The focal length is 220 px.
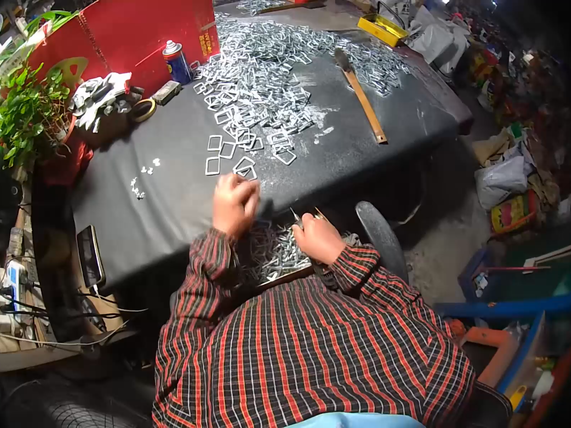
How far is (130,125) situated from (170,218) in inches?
14.49

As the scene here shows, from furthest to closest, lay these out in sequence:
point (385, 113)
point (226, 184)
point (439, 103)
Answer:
point (439, 103), point (385, 113), point (226, 184)

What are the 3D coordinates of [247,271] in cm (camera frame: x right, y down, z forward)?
(-9.0, 13.6, 50.4)

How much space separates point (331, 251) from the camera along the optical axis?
1.293ft

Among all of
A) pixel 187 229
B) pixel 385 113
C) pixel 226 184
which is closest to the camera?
pixel 226 184

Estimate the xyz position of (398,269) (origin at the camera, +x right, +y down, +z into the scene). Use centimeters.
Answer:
(29.8, 14.3, 51.0)

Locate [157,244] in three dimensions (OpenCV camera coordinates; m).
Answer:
(-0.290, 0.069, 0.436)

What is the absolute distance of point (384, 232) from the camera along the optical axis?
1.710 ft

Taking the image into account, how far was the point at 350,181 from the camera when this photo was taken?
120.6cm

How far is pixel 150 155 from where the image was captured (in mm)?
499

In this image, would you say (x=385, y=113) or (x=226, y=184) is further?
(x=385, y=113)

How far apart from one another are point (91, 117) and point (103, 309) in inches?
25.30

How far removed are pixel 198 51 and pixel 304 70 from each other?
14.75 inches

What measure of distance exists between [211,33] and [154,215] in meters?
0.641

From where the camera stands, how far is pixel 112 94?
0.391 m

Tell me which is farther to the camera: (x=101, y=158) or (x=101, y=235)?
(x=101, y=158)

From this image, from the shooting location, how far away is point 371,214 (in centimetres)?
53.2

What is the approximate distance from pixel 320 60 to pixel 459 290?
1.655 meters

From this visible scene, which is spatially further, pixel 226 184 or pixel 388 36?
pixel 388 36

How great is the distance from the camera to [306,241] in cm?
42.2

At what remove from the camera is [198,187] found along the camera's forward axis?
1.592ft

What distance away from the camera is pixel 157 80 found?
20.73 inches

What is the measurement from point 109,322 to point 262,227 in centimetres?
66.4
